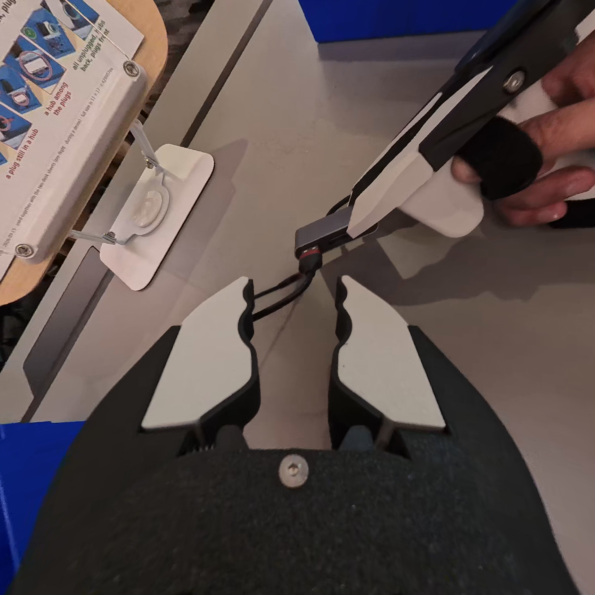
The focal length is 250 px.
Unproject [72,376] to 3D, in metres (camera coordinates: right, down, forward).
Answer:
(-0.343, 0.121, 0.380)

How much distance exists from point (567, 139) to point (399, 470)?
14.8 cm

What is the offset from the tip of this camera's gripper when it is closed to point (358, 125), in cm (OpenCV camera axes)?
(6.6, -17.4, 12.3)

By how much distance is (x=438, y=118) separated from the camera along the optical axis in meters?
0.118

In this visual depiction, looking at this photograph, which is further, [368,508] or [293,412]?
[293,412]

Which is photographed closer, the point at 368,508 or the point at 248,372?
the point at 368,508

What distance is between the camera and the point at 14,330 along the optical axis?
2140mm

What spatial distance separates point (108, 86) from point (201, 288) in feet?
0.686

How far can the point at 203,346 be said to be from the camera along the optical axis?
0.270ft

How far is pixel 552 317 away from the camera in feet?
0.530

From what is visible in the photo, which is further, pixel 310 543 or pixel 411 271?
pixel 411 271

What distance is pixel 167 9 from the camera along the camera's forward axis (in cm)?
252.0

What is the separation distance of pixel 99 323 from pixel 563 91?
52.4cm

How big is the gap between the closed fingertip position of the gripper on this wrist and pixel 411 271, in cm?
11.5

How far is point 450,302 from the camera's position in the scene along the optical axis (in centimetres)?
18.9

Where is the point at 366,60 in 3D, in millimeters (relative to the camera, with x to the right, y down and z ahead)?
(78, -269, 284)

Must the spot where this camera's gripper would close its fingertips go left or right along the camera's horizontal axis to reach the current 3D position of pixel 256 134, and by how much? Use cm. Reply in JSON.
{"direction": "left", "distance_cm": 5.4}

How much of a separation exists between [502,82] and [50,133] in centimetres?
33.5

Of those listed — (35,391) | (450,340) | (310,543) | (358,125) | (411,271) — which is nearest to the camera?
(310,543)

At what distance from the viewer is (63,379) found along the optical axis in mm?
387

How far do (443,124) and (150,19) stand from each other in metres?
0.310

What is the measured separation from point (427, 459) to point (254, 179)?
12.94 inches

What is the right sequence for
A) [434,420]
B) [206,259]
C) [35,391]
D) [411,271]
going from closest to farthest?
[434,420] < [411,271] < [206,259] < [35,391]

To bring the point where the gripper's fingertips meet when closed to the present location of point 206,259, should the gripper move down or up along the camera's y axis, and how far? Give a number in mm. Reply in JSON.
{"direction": "up", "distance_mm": 39}

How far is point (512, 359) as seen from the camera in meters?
0.165

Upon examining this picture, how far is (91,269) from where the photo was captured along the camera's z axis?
0.433m

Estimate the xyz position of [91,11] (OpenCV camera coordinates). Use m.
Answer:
(-0.182, -0.253, 0.220)
